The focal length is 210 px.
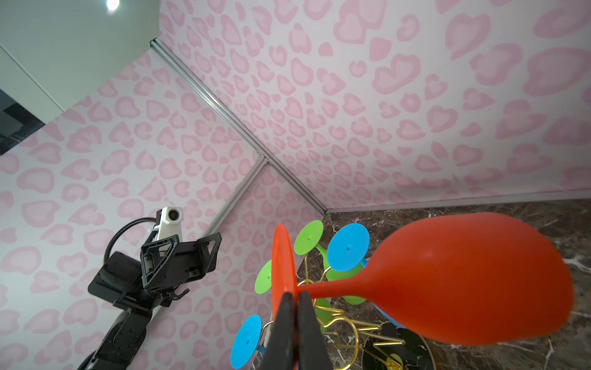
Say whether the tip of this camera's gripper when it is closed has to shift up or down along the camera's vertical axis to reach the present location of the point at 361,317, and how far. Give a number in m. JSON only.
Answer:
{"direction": "down", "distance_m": 0.279}

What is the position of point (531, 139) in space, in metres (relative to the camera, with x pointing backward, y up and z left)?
(-0.394, 0.085, -0.454)

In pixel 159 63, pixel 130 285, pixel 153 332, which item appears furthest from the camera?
pixel 159 63

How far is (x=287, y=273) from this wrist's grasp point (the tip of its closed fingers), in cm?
1.3

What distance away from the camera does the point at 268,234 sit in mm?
917

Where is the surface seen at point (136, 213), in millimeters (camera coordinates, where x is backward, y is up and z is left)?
(-686, -84, 523)

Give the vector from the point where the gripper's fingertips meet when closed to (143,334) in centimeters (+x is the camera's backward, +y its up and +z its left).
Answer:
(-28.4, -20.3, 27.5)

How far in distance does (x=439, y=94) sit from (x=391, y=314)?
0.464m

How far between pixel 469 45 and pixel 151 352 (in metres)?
1.089

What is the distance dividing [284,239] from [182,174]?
0.776 metres

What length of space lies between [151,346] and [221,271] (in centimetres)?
28.4

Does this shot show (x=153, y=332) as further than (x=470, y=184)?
Yes

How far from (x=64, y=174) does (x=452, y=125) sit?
1.043m

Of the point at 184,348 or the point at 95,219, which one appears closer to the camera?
the point at 95,219

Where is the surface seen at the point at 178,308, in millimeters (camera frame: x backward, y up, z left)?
(-714, -394, 399)

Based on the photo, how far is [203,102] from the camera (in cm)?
83.5

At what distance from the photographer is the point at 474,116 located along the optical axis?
0.418m

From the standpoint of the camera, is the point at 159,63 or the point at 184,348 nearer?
the point at 184,348

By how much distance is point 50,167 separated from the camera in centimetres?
59.8

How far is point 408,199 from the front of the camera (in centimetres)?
69.2

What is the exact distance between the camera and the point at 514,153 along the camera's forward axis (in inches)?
16.79

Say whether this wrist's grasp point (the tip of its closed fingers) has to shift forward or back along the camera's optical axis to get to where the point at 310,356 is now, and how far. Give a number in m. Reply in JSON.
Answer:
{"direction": "back", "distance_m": 0.036}

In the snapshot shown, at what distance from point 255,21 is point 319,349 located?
0.644 meters

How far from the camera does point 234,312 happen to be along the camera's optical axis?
31.68 inches

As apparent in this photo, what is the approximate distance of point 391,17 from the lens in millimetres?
378

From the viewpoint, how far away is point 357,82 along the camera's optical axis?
0.500m

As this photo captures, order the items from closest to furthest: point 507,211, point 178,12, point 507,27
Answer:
point 507,27 → point 507,211 → point 178,12
